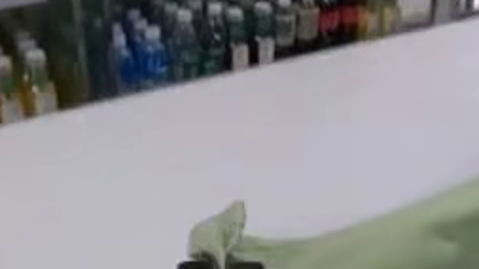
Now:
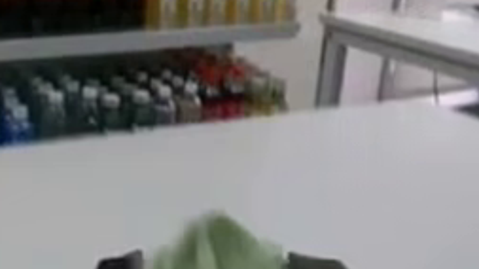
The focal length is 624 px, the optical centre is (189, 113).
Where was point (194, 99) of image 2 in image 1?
[312, 7]
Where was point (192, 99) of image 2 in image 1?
[310, 7]
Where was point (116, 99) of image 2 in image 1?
[239, 13]
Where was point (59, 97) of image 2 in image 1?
[187, 15]
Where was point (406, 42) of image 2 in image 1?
out of view
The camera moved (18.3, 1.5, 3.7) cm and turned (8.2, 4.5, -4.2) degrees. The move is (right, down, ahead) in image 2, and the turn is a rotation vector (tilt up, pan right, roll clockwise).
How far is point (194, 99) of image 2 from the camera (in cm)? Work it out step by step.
Same point in image 1: (312, 7)
Lens distortion: small
Without the rotation = (312, 7) rotated by (-8.2, -4.5, 4.2) degrees = (264, 105)
Shift in x = 264 − 194 = 70 px
Pixels from centre = 264 − 189 = 75 px
Depth = (focal length × move right − pixels from centre × move ahead) / shift = (624 × 18.3 − 75 × 3.7) / 70 = (11419.2 − 277.5) / 70 = 11141.7 / 70 = 159.2 cm
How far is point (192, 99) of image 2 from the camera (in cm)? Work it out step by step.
Same point in image 1: (310, 7)
Lens distortion: small
Without the rotation = (310, 7) rotated by (-8.2, -4.5, 4.2) degrees = (263, 105)
Shift in x = 263 − 192 = 71 px
Pixels from centre = 263 − 189 = 74 px
Depth = (focal length × move right − pixels from centre × move ahead) / shift = (624 × 18.3 − 74 × 3.7) / 71 = (11419.2 − 273.8) / 71 = 11145.4 / 71 = 157.0 cm
